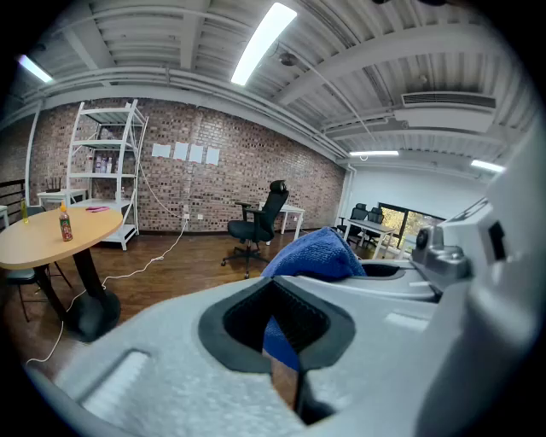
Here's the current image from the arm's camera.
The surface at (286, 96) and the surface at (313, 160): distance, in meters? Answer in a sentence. Between the surface at (286, 96) and the surface at (313, 160), the distance is 2.037 meters.
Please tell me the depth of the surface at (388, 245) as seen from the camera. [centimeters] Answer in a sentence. The range from the camera to the surface at (388, 245) is 249.3 centimeters.
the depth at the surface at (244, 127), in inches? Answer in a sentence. The depth of the surface at (244, 127) is 88.8 inches.
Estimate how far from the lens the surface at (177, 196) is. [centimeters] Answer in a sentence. From where the picture was taken, the surface at (177, 196) is about 194.1 centimeters away.
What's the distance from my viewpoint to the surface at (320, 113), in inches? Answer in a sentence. The surface at (320, 113) appears at a camera distance of 92.5 inches.
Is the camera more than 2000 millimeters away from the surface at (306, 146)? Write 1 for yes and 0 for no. 1
